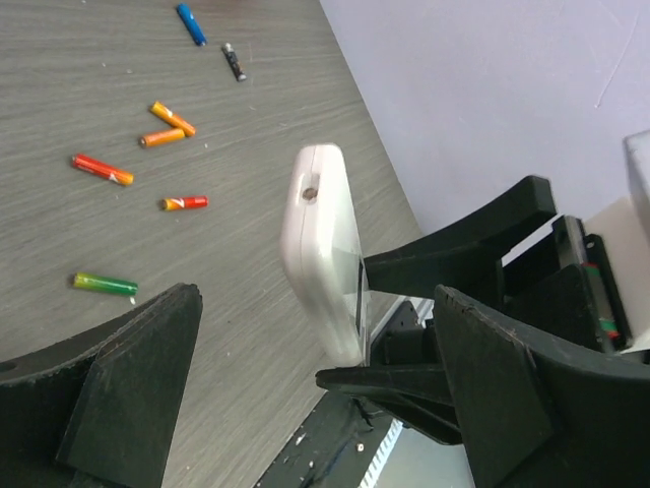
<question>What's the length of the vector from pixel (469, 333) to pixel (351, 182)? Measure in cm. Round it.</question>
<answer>Just about 49 cm.</answer>
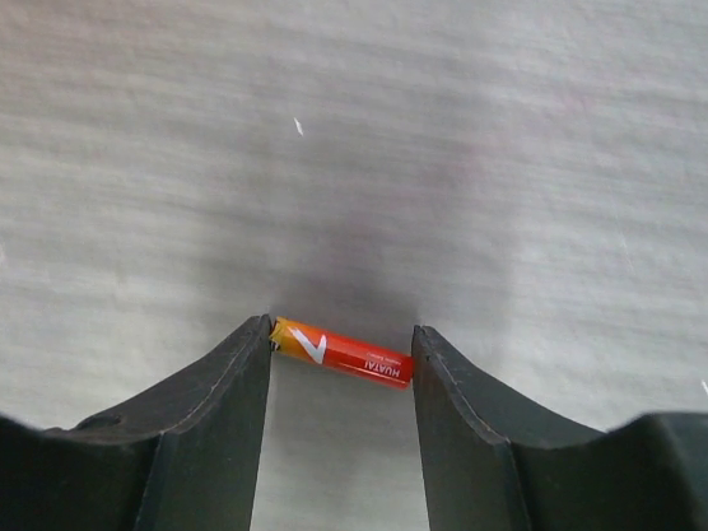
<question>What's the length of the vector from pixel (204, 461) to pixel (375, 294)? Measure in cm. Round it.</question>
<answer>Just about 8 cm.</answer>
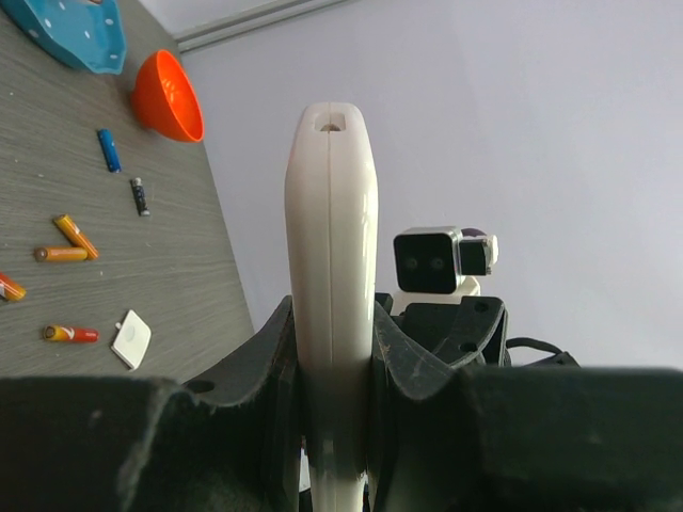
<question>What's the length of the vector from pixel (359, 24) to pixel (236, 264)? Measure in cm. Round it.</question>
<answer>Just about 50 cm.</answer>
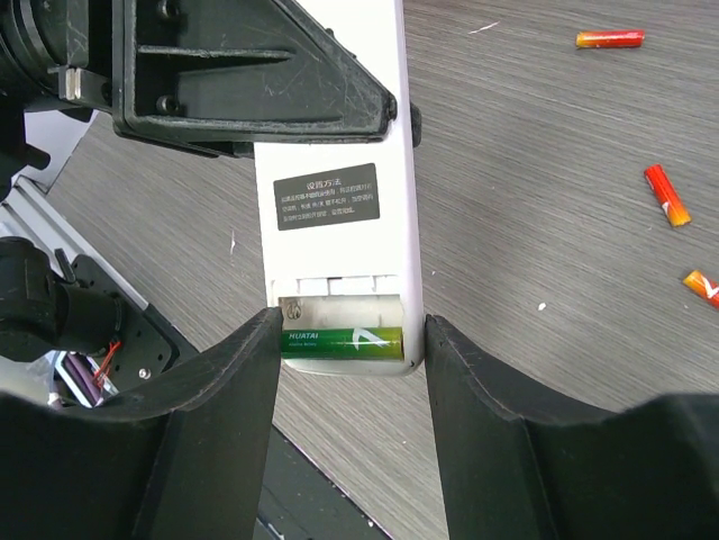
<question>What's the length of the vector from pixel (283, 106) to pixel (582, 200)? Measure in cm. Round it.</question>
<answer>Just about 25 cm.</answer>
